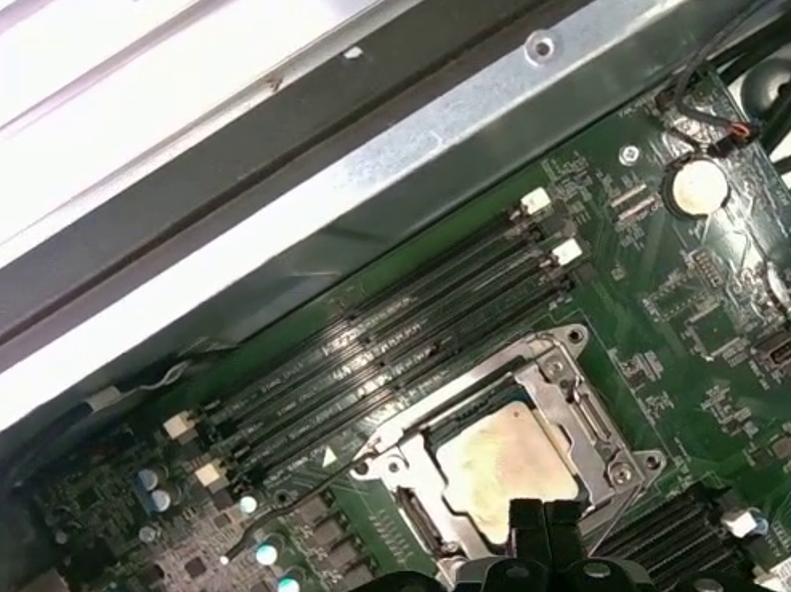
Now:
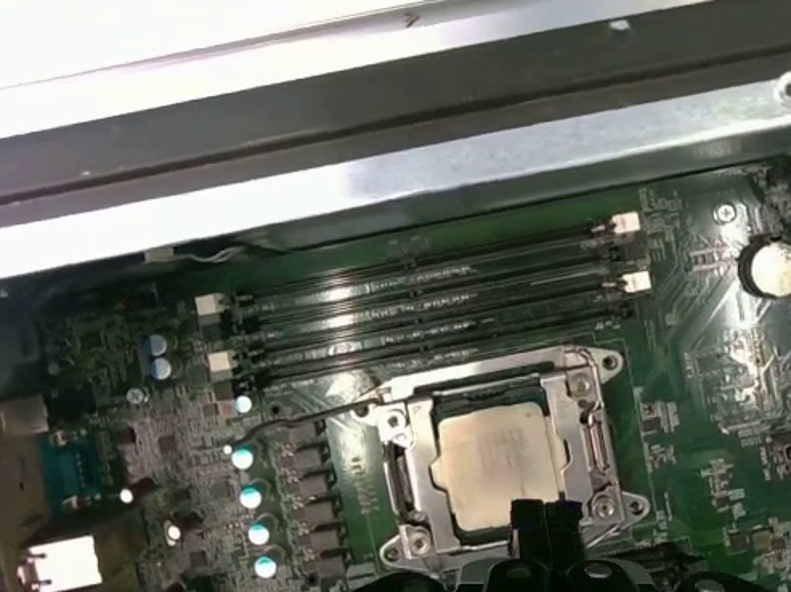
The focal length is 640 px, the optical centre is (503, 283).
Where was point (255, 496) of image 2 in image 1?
[293, 585]
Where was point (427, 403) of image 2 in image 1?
[418, 439]
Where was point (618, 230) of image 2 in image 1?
[531, 210]
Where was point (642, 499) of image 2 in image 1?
[655, 452]
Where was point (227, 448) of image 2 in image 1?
[250, 550]
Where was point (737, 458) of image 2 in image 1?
[730, 380]
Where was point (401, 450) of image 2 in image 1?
[411, 491]
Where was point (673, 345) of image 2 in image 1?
[629, 297]
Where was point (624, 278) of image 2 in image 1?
[555, 252]
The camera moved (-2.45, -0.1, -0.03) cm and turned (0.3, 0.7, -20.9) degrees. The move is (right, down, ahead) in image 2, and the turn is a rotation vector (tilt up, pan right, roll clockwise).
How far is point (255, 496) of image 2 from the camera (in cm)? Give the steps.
Same point in image 1: (293, 585)
Lens distortion: small
Corrected for the turn = (293, 585) rotated by (-0.3, -0.7, 20.9) degrees = (189, 494)
Parallax in x = 189 - 255 = -66 px
Pixels from centre = 189 - 503 = -314 px
Depth = (focal length * move right - pixels from centre * move ahead) / parallax = (640 * (-2.45) - (-314) * (-0.03)) / (-66) = (-1568 - 9.42) / (-66) = -1577.42 / (-66) = 23.9 cm
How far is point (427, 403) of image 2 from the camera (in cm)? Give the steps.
Same point in image 1: (418, 439)
Lens distortion: small
Corrected for the turn = (418, 439) rotated by (-0.3, -0.7, 20.9) degrees = (359, 401)
Parallax in x = 359 - 427 = -68 px
Pixels from centre = 359 - 503 = -144 px
Depth = (focal length * move right - pixels from centre * move ahead) / parallax = (640 * (-2.45) - (-144) * (-0.03)) / (-68) = (-1568 - 4.32) / (-68) = -1572.32 / (-68) = 23.1 cm
